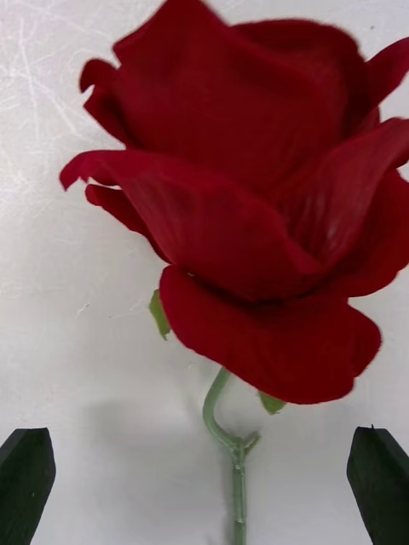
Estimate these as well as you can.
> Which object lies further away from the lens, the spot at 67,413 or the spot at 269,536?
The spot at 269,536
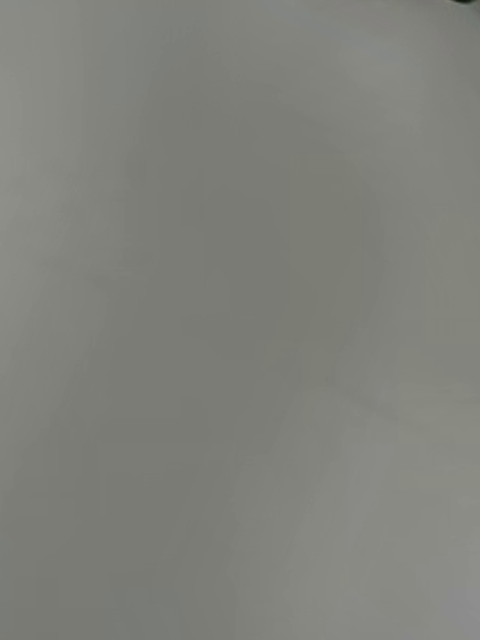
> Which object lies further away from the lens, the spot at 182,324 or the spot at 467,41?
The spot at 467,41
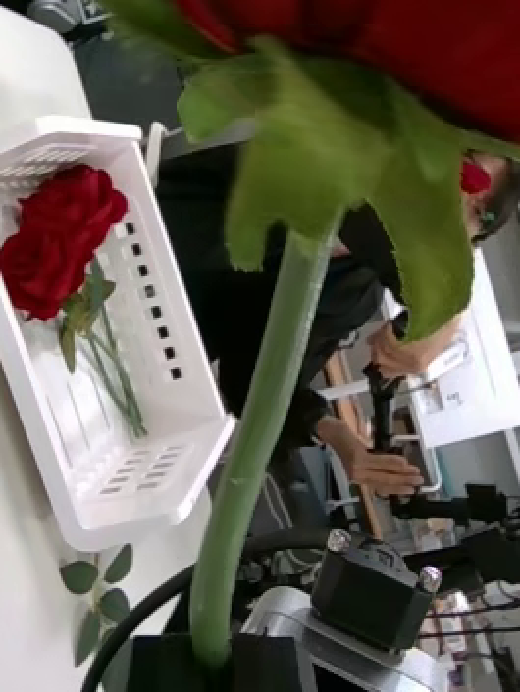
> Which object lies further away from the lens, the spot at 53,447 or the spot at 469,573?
The spot at 469,573
